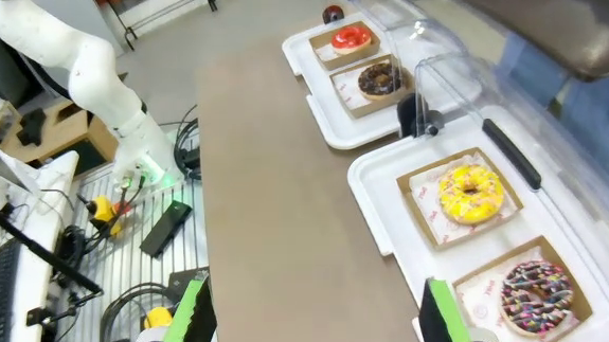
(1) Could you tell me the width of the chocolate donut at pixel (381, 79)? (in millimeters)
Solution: 88
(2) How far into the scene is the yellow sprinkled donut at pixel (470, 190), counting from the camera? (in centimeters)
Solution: 50.8
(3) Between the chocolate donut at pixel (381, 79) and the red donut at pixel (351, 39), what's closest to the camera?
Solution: chocolate donut
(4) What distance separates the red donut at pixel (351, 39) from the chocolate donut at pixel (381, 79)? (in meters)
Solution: 0.176
